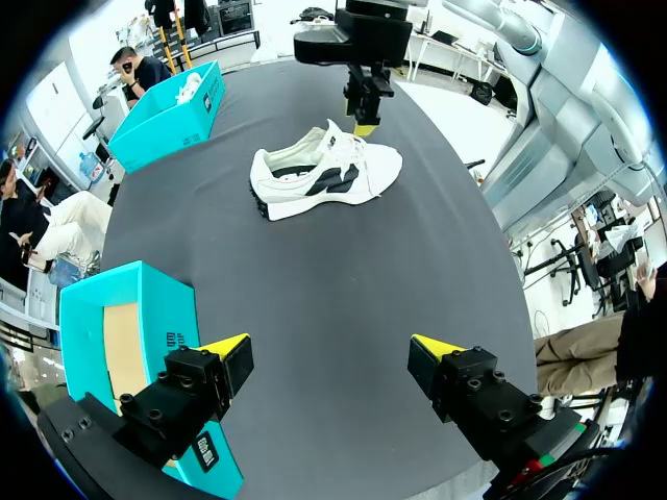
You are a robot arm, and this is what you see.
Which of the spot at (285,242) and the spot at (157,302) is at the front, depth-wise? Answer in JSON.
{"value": "spot at (157,302)"}
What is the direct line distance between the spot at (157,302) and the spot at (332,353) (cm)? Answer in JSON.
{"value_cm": 25.7}
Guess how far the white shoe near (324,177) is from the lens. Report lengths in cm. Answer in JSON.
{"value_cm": 33.2}
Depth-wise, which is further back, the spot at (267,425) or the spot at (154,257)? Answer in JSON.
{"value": "spot at (154,257)"}
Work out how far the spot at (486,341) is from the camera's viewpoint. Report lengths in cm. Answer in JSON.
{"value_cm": 31.7}
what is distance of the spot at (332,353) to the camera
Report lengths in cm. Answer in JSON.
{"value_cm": 30.5}
